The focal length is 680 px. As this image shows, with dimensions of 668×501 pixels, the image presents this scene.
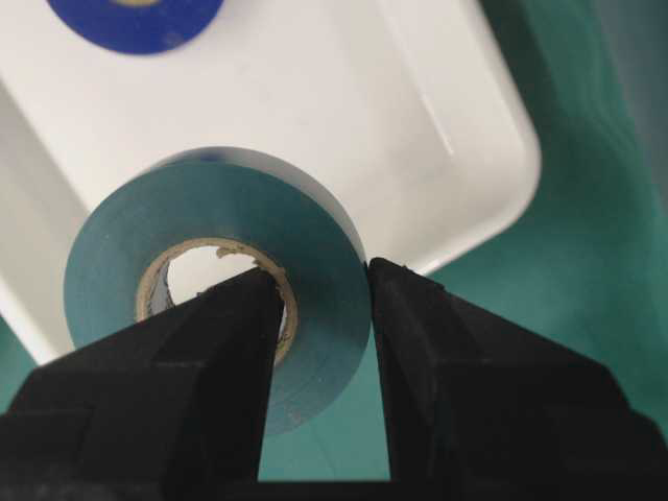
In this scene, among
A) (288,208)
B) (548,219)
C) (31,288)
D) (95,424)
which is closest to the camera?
(95,424)

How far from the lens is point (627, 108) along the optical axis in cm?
31.1

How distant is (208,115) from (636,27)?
7.62 inches

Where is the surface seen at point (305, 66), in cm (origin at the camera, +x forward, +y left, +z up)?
(29.8, 1.1, 8.5)

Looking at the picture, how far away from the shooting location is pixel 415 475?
0.372 feet

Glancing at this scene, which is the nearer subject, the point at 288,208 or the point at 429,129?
the point at 288,208

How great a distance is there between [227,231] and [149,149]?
16.6cm

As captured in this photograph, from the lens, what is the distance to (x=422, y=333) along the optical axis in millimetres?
103

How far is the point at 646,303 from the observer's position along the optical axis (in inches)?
13.10

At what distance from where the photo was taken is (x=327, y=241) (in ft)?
0.47

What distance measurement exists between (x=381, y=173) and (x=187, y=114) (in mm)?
91

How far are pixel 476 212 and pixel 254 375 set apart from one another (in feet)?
0.61

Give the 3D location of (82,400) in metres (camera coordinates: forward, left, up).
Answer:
(0.081, 0.030, -0.017)

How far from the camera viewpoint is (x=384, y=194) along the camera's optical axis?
31.3 centimetres

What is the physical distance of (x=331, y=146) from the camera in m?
0.31

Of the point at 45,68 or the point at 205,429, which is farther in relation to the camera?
the point at 45,68

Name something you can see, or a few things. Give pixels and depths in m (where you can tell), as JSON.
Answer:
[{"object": "teal tape roll", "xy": [214, 283]}, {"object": "white case", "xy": [418, 116], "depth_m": 0.309}]

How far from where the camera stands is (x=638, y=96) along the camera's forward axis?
309 millimetres
